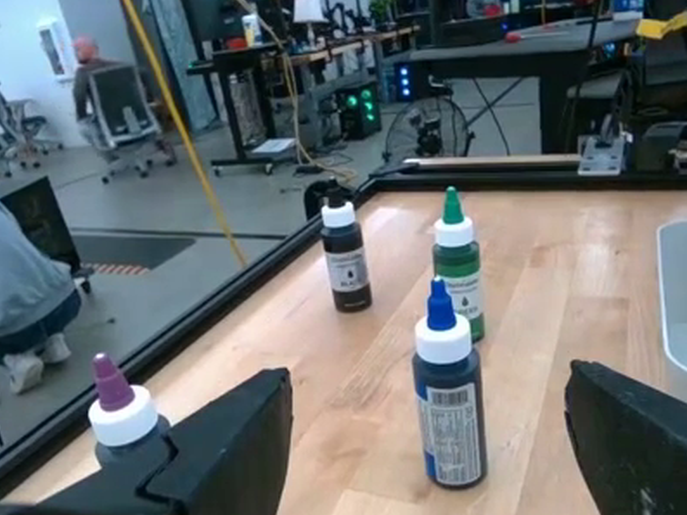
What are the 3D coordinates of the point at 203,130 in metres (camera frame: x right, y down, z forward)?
(-1.196, -1.087, 4.923)

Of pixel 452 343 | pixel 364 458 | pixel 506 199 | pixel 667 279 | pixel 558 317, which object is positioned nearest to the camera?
pixel 452 343

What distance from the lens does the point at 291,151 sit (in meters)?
4.37

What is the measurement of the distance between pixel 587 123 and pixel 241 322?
2.639 feet

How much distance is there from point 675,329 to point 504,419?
0.506 ft

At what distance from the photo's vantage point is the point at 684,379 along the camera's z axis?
9.18 inches

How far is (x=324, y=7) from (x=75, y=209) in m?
2.36

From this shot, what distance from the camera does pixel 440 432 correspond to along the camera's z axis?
0.28 metres

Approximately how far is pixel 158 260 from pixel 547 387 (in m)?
2.93

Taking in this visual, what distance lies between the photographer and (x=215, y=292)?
552 mm

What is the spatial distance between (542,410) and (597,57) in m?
0.87

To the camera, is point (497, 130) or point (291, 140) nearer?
point (497, 130)

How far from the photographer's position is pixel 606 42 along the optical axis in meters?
0.98

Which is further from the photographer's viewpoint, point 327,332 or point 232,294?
point 232,294

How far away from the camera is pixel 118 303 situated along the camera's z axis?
2.61 meters

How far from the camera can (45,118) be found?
486.5 centimetres

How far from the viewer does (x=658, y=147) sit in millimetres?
641

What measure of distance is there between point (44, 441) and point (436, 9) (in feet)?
3.77

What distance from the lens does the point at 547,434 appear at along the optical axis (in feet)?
1.06

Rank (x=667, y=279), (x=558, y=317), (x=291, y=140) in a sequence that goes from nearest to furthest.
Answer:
(x=667, y=279), (x=558, y=317), (x=291, y=140)

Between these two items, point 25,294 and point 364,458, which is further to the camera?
point 25,294

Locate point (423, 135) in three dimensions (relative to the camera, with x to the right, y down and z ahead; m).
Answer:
(0.478, -0.725, 3.357)

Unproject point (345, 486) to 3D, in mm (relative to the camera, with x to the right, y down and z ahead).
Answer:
(1, 131, 315)
